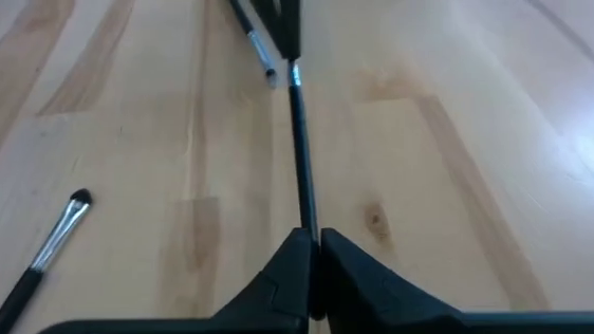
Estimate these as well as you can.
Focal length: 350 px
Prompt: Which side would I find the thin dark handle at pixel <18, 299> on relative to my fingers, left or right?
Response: Left.

